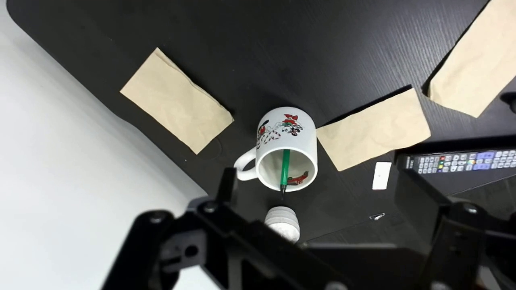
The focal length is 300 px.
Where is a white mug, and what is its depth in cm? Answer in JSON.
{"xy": [285, 132], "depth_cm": 43.0}
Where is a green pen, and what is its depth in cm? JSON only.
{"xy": [287, 161], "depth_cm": 48.1}
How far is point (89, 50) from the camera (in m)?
0.451
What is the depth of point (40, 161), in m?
0.454
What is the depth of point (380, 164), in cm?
55.9
